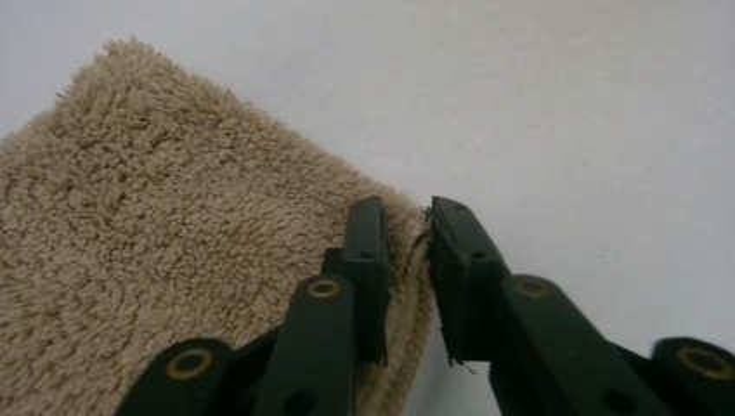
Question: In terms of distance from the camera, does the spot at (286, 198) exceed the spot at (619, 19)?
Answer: No.

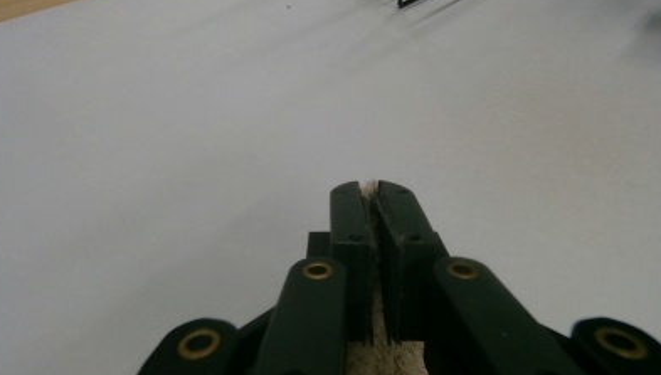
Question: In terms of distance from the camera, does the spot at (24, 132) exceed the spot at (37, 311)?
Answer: Yes.

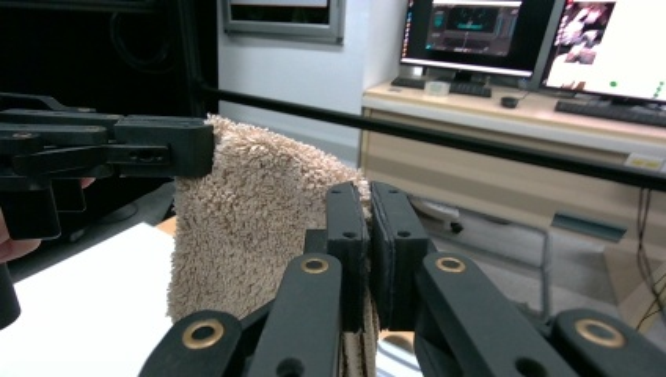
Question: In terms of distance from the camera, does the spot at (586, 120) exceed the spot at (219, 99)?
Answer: No.

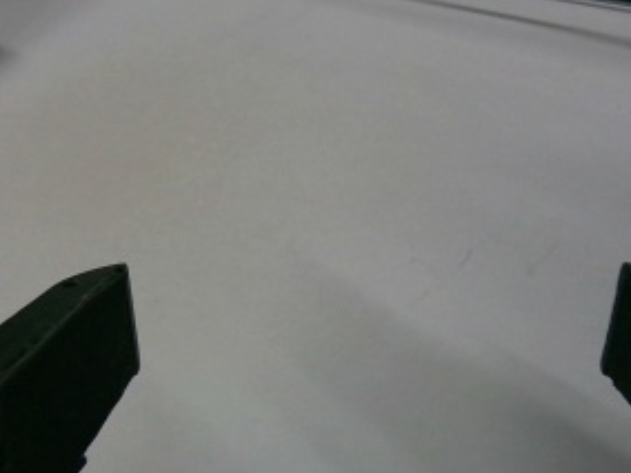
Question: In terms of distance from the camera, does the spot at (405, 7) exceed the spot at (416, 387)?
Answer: Yes.

